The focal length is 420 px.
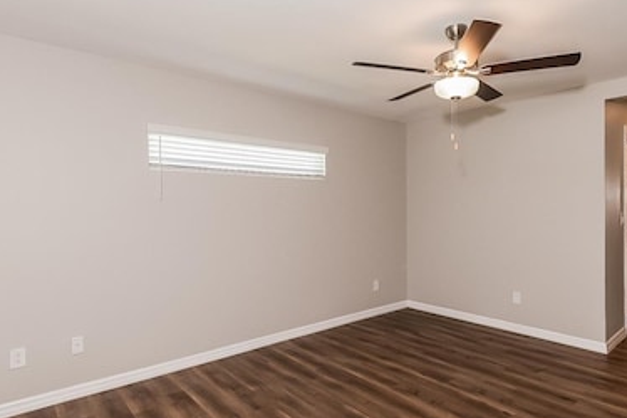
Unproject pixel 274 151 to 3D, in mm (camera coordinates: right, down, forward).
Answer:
(-371, -584, 4233)

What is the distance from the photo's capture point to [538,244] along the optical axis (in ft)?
13.8

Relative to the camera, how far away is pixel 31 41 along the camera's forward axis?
298 cm

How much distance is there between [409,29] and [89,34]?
2.10 m

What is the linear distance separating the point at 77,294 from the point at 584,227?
169 inches

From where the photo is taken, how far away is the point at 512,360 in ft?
11.9

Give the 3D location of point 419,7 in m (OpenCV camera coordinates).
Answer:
(0.62, -1.16, 2.32)

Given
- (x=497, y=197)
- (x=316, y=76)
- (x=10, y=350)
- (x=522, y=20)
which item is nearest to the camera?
(x=522, y=20)

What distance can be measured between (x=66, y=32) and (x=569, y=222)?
4427mm

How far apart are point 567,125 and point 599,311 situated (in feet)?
5.79

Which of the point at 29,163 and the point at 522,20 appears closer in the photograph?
the point at 522,20

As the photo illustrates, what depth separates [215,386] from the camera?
3.32 metres

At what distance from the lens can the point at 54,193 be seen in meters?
3.10

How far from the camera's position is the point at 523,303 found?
433 cm

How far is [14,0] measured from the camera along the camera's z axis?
2.40 meters

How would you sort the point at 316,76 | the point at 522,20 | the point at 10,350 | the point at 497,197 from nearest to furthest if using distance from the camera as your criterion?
the point at 522,20
the point at 10,350
the point at 316,76
the point at 497,197

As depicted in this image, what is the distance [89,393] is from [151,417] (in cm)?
67

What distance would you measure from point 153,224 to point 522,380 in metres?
3.14

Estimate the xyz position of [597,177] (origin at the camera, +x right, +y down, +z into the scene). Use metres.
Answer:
(2.64, -0.30, 3.72)

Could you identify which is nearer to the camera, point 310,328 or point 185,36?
point 185,36

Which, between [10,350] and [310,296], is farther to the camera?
[310,296]

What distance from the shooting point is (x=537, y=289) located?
4214 mm

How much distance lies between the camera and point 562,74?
11.3ft
